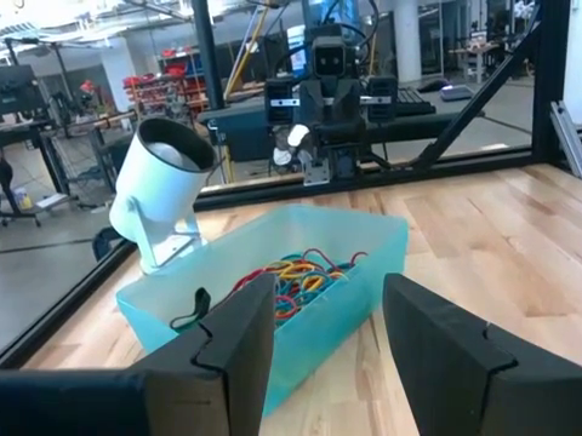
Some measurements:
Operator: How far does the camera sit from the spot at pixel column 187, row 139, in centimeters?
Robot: About 52.2 cm
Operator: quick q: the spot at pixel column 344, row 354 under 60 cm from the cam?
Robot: Yes
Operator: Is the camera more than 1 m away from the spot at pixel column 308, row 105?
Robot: No
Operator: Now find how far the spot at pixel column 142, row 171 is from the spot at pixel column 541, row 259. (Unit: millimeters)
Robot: About 466 mm
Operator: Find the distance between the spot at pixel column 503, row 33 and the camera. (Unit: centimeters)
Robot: About 333.5 cm
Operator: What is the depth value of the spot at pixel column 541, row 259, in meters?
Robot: About 0.429 m
